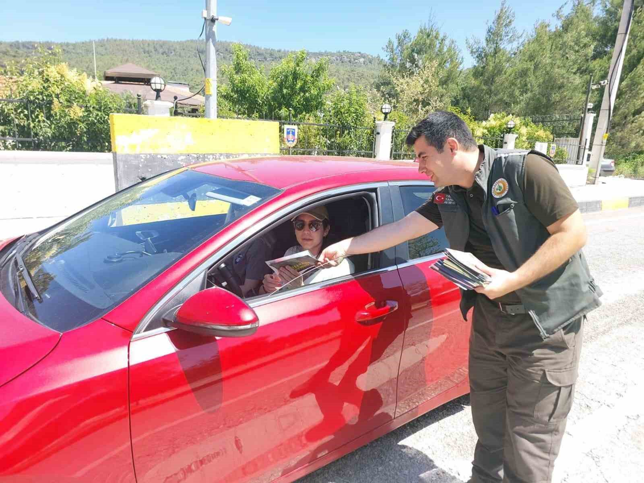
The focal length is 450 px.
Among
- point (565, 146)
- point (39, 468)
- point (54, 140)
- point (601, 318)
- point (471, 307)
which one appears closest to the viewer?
point (39, 468)

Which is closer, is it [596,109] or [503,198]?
[503,198]

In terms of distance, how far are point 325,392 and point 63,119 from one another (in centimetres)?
849

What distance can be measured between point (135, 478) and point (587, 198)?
14022 mm

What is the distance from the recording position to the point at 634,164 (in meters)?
26.5

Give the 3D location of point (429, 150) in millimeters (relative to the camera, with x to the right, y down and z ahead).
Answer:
(416, -354, 1747)

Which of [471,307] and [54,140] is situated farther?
[54,140]

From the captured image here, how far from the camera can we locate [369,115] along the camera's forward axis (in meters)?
13.7

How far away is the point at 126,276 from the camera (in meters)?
1.69

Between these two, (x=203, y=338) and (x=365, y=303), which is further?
(x=365, y=303)

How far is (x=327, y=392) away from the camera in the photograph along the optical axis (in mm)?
1843

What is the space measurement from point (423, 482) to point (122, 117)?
6.58m

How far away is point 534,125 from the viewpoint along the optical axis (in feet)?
67.7

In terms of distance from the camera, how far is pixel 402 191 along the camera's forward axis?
2371 mm

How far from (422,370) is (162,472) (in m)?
1.32

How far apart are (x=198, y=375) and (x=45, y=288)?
0.74 meters

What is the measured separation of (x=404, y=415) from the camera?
2.28 meters

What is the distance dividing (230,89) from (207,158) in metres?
19.8

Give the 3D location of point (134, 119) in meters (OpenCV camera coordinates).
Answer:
(-2.90, -1.88, 6.97)

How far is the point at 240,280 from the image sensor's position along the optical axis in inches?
91.1

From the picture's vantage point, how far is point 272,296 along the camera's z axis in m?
1.78

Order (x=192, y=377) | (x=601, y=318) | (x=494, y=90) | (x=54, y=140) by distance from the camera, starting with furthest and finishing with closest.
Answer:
1. (x=494, y=90)
2. (x=54, y=140)
3. (x=601, y=318)
4. (x=192, y=377)

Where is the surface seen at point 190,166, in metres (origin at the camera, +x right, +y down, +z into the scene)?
(-0.74, -0.42, 2.54)
